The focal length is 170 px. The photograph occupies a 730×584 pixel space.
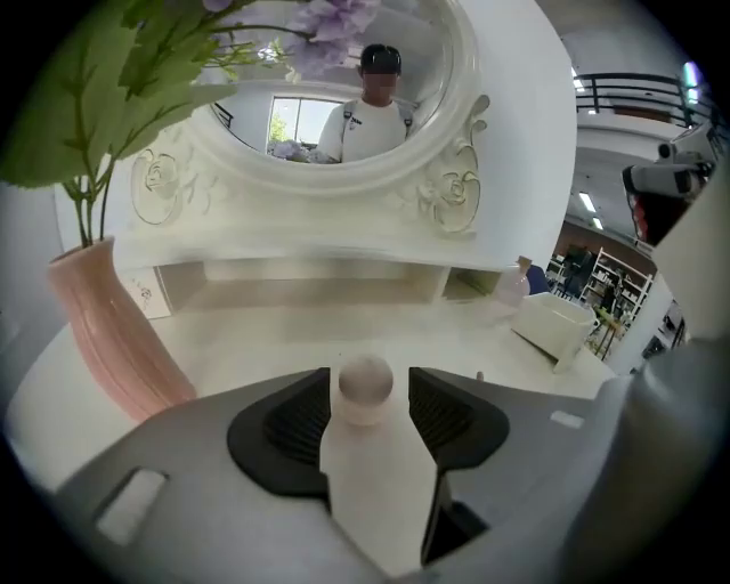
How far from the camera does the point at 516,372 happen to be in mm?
157

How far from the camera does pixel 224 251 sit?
0.143m

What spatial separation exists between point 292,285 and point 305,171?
0.175 m

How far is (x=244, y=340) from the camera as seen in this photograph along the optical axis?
15.6 cm

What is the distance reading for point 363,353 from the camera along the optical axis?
0.172m

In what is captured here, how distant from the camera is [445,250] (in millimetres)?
259

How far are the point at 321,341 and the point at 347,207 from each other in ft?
0.662

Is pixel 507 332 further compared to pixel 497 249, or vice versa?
pixel 497 249

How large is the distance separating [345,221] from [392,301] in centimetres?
14.8

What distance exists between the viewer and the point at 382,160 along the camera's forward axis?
0.226 meters

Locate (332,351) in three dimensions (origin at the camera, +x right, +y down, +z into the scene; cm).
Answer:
(-3.7, 6.5, 16.8)

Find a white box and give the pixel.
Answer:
[553, 324]

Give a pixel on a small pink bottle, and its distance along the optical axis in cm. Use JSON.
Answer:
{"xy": [514, 281], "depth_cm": 30.0}

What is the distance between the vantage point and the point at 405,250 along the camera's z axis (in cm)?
20.0

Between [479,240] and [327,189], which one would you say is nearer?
[327,189]

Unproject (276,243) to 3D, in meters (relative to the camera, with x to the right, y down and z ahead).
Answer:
(-0.097, -0.048, 0.167)

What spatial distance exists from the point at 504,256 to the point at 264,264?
0.656 metres

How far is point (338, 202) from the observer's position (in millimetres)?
247

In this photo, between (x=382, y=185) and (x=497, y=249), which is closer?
(x=382, y=185)
